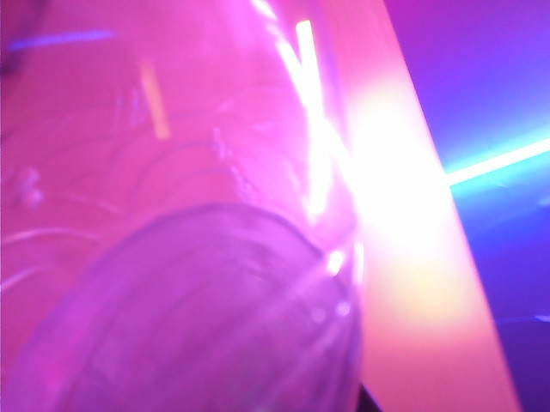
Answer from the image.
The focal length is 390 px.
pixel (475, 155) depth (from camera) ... 155 centimetres
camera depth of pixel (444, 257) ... 45 centimetres
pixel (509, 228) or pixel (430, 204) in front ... pixel (430, 204)
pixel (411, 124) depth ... 52 centimetres
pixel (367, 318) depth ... 32 centimetres
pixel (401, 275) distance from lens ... 38 centimetres
